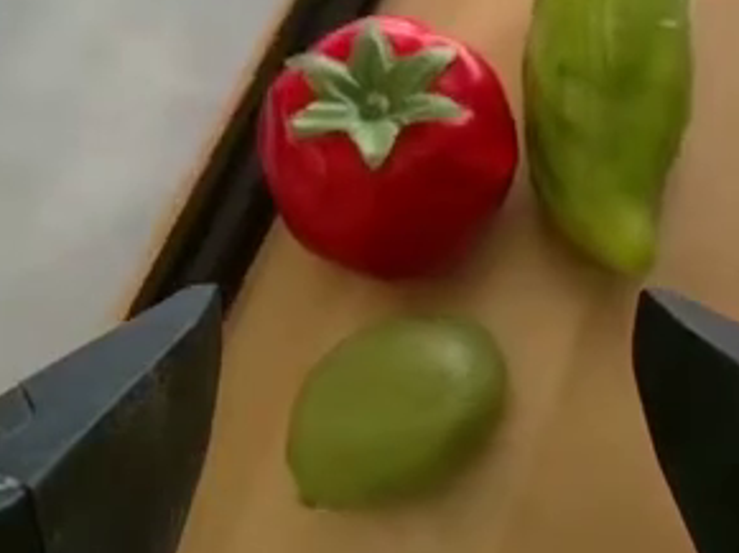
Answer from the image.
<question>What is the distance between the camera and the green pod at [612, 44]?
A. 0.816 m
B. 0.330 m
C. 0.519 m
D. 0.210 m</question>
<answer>D.</answer>
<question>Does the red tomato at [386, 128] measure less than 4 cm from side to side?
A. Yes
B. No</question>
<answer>B.</answer>
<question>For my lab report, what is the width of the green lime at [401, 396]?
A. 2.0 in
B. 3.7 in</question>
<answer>A.</answer>
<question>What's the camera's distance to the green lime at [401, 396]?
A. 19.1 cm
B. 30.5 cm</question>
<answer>A.</answer>
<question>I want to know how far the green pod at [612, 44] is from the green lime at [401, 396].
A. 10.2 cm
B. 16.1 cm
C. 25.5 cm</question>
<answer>A.</answer>
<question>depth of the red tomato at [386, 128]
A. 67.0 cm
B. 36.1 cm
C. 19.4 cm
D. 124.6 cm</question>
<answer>C.</answer>
